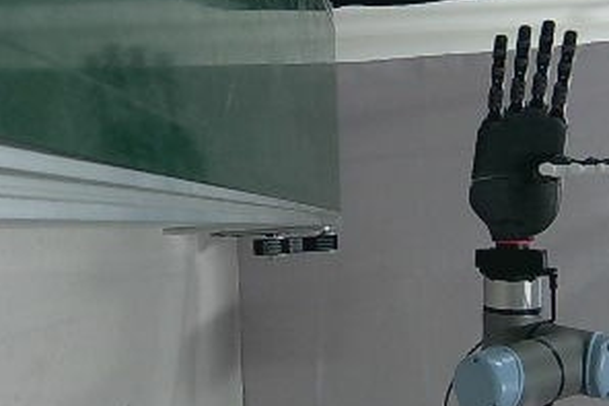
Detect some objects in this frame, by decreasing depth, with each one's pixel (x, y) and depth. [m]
small black part: [270, 246]; 1.237 m
small black part: [503, 262]; 1.157 m

